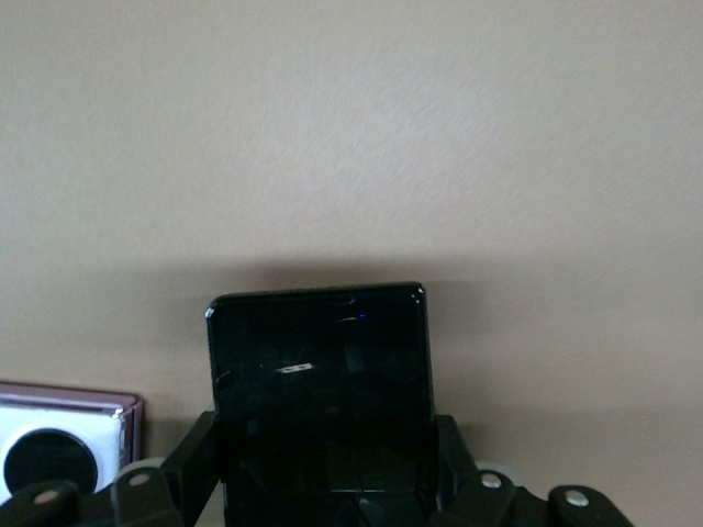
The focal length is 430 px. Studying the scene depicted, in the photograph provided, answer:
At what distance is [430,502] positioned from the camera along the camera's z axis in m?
0.129

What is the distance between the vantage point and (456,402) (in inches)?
6.27

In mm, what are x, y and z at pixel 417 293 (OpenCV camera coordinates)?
(19, 8, 126)

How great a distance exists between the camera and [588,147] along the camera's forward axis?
0.149 m

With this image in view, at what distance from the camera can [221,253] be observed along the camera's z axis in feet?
0.505

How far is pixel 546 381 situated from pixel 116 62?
0.192 m

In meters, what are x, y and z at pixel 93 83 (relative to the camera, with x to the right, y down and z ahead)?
(-0.091, -0.065, 0.148)

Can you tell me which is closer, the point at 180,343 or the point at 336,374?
the point at 336,374

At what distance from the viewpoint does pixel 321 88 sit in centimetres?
14.7

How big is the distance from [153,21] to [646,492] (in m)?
0.250

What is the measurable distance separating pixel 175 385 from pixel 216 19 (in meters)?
0.132

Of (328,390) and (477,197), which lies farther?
(477,197)

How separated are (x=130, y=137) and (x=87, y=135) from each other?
1.5cm

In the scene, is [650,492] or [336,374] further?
[650,492]

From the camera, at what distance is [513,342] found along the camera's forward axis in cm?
15.7

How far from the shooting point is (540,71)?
14.6 cm

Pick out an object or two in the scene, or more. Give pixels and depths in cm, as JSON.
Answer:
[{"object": "lilac phone", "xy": [60, 446], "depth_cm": 14.6}, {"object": "long slim black phone", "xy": [319, 394], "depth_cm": 12.9}]

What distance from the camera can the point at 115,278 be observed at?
6.11 inches
